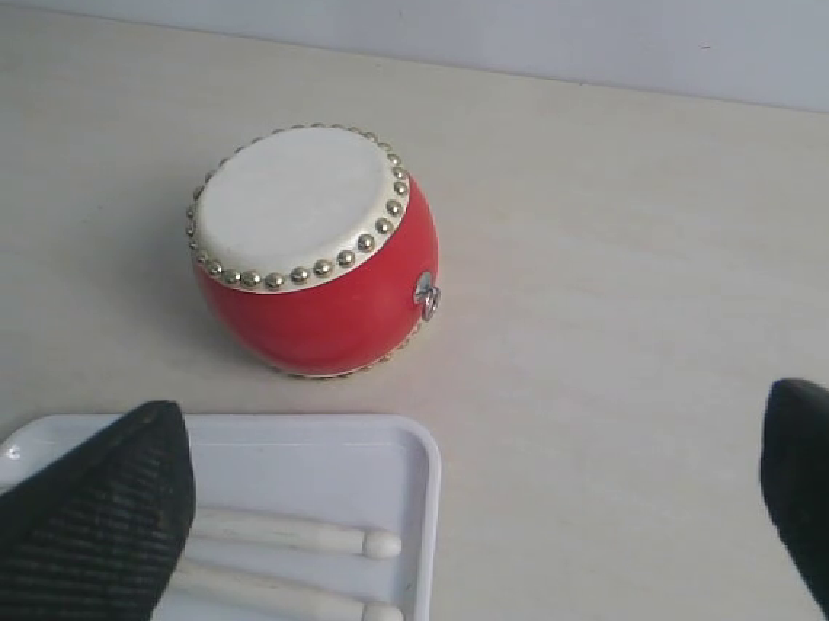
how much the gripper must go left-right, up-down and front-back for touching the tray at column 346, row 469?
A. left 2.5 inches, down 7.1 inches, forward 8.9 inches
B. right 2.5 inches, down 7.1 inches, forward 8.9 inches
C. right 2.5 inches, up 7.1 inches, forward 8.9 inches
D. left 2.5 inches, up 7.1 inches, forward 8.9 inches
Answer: A
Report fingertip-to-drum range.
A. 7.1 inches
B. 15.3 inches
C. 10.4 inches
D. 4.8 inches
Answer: C
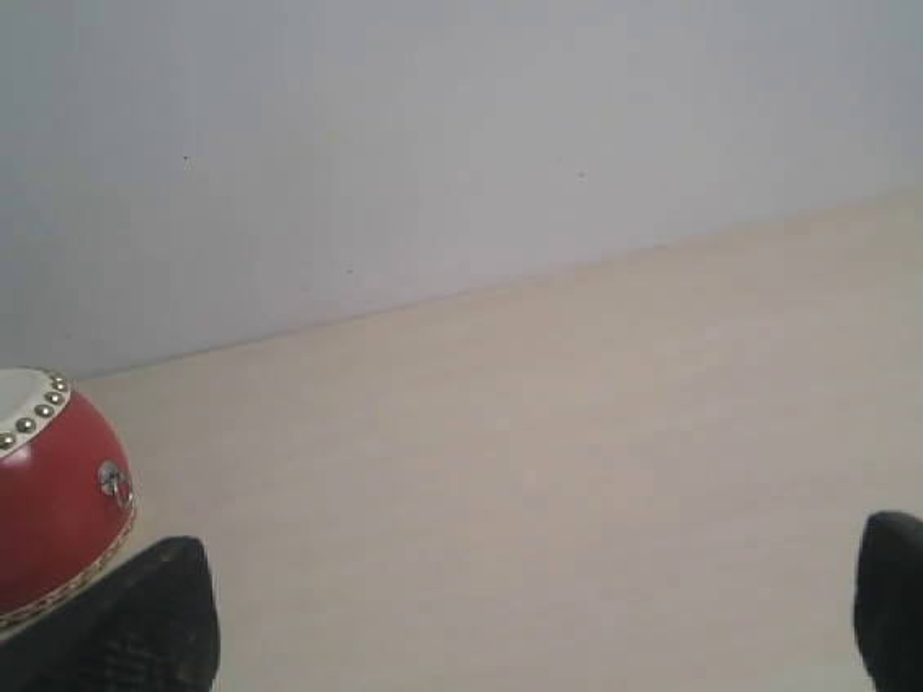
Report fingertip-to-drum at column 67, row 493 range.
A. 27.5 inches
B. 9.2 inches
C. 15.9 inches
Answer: C
